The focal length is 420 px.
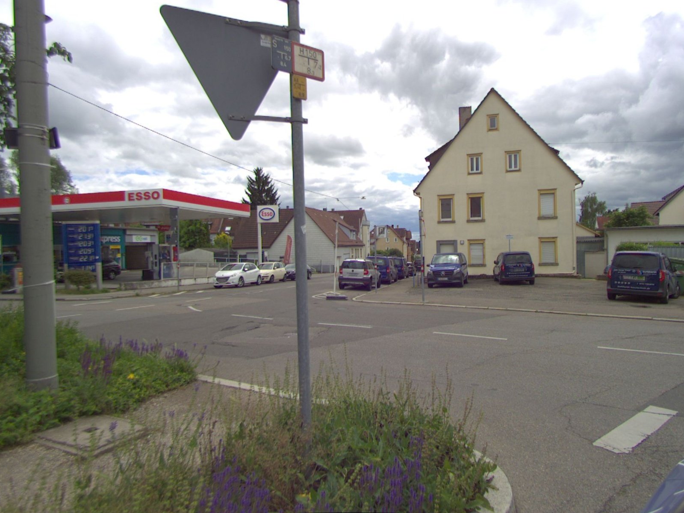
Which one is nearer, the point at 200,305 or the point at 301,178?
the point at 301,178

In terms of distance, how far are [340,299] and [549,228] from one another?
1828cm

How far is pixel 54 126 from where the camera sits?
4.42 metres

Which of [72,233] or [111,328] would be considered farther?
[72,233]

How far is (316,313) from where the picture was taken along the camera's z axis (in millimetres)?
11889

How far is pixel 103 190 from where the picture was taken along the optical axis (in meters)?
26.3

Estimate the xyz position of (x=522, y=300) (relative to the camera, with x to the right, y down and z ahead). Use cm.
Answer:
(607, 142, 1415)

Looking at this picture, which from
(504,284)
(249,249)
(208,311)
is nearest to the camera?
(208,311)

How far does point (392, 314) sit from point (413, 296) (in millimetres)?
5136

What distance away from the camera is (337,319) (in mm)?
10780

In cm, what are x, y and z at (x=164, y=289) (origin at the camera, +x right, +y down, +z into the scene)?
(-894, 161, 2158)

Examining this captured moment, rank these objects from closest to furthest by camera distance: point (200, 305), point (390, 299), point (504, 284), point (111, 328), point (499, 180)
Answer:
point (111, 328)
point (200, 305)
point (390, 299)
point (504, 284)
point (499, 180)

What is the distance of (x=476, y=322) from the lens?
10046 millimetres

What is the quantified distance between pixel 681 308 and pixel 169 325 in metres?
14.0

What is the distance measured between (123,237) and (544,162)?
37603mm

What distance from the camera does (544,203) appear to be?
2788 centimetres

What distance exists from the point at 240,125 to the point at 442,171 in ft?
92.5

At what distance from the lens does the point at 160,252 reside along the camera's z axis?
30231 mm

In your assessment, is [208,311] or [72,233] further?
[72,233]

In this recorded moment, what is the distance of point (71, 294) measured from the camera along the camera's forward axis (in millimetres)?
18877

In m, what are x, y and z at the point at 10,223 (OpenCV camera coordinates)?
(-23.89, -2.27, 31.09)

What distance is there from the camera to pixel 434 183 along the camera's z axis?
2960 centimetres

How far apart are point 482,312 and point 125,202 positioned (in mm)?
22479
